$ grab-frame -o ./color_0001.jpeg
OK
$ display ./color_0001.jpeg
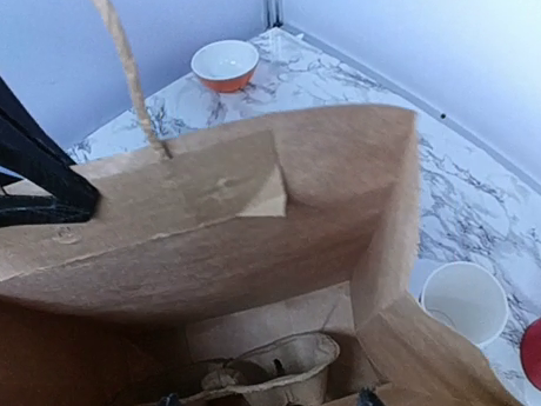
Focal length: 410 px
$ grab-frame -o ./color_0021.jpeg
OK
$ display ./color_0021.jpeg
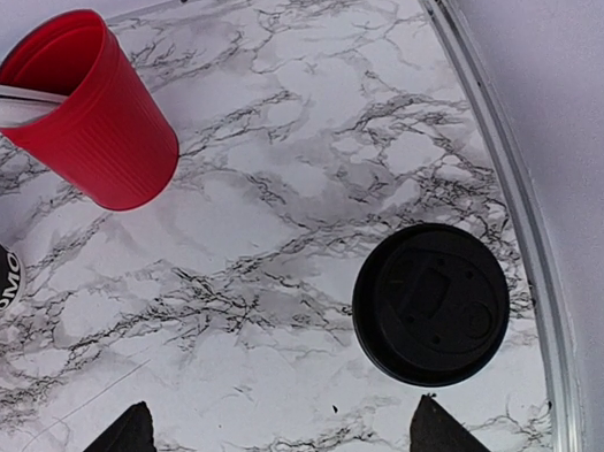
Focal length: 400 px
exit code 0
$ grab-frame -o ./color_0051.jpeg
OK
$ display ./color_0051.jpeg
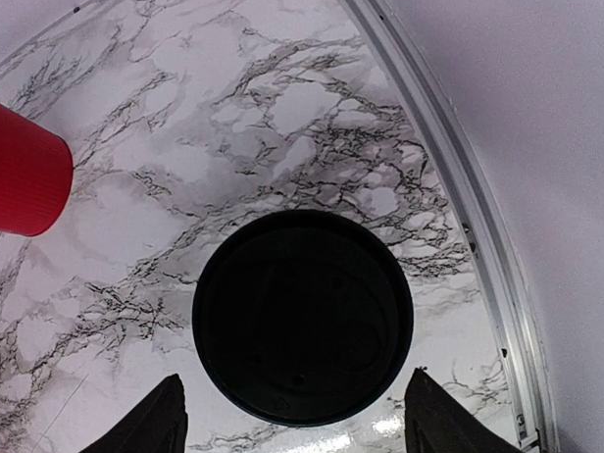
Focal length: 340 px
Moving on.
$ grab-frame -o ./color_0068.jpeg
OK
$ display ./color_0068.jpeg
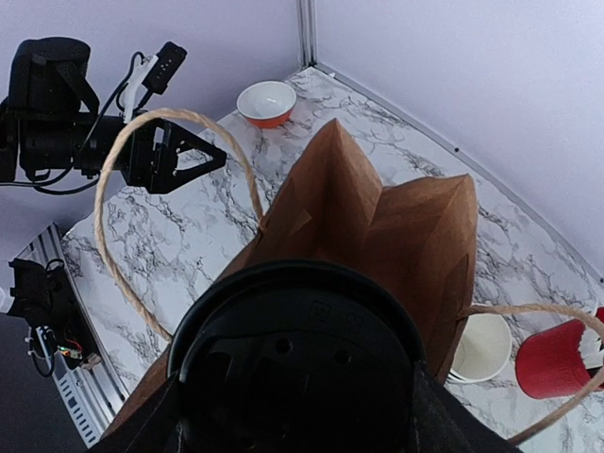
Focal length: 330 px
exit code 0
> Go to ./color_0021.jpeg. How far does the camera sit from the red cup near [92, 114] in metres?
The depth is 0.226 m.
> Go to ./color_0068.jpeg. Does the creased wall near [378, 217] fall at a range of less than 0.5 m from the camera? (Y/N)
Y
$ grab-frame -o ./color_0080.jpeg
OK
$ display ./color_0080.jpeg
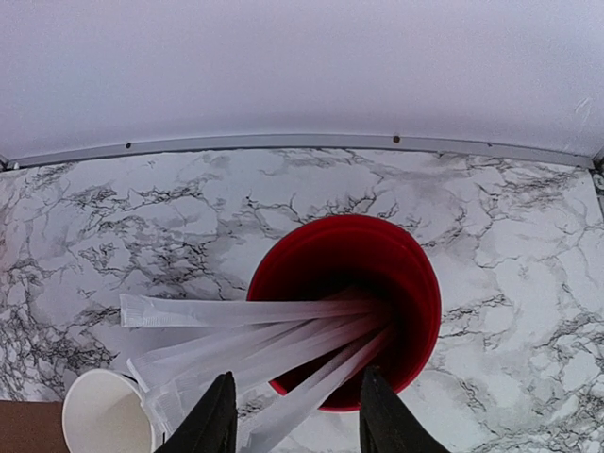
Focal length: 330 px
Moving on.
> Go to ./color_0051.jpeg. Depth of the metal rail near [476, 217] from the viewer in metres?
The metal rail near [476, 217] sits about 0.268 m away.
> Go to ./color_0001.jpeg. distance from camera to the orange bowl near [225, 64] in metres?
It's about 0.714 m away.
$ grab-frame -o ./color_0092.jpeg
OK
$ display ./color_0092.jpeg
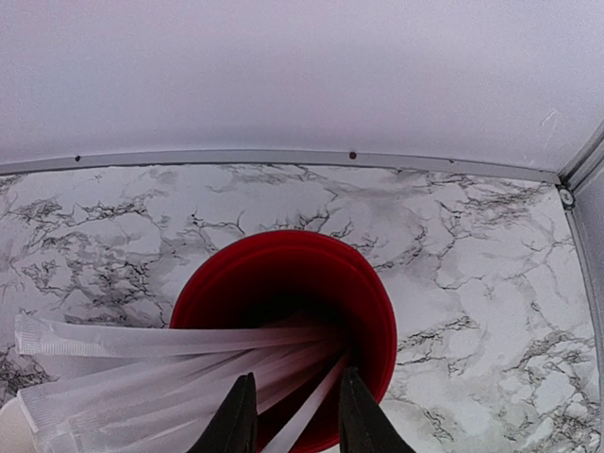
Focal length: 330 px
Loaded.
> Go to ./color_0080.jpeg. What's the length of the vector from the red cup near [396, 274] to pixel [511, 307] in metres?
That's roughly 0.169 m.
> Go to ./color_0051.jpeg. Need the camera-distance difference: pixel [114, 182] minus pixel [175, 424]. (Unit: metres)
Estimated 0.175 m.
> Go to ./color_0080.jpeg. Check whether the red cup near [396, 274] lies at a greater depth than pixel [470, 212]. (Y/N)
N
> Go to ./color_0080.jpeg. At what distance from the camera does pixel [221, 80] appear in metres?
About 0.351 m.
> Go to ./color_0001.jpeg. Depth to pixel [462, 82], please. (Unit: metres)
0.603 m from the camera.
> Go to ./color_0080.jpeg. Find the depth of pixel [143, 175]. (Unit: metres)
Close to 0.424 m.
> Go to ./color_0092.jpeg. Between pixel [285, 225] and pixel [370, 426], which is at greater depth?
That would be pixel [285, 225].
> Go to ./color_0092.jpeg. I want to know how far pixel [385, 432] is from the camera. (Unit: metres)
About 0.061 m.
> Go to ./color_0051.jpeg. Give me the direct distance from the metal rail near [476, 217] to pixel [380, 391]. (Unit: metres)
Straight line: 0.205 m.
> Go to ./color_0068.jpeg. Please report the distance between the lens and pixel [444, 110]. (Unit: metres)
Roughly 0.573 m from the viewpoint.
